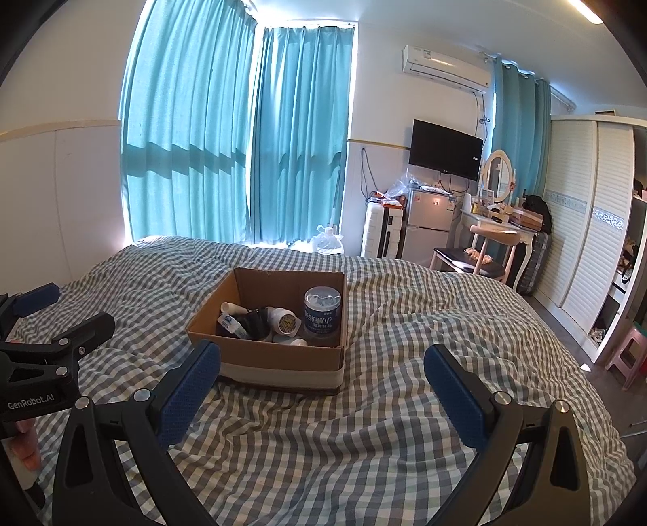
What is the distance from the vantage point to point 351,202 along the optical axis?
88.47 inches

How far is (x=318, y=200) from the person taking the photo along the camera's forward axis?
92.59 inches

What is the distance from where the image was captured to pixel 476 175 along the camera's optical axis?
1922 millimetres

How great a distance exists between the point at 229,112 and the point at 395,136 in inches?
55.63

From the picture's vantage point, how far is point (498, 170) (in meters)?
1.853

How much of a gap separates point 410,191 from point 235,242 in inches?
61.73

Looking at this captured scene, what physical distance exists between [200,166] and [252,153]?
0.859 metres

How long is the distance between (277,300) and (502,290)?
659 mm

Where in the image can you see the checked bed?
[404,445]

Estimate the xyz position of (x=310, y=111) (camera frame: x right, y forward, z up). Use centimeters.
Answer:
(-11.9, 196.5, 148.3)

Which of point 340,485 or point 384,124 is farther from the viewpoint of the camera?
point 384,124

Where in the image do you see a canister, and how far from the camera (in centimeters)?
(322, 312), 38.7 centimeters

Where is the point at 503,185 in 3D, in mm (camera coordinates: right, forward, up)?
(1785, 1892, 852)

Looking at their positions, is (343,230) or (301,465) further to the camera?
(343,230)

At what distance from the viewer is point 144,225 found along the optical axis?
1.000 m

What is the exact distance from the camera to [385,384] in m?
0.308

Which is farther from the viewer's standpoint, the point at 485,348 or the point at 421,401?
the point at 485,348

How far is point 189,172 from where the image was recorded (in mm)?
1260

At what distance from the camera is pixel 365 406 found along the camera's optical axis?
0.927 feet
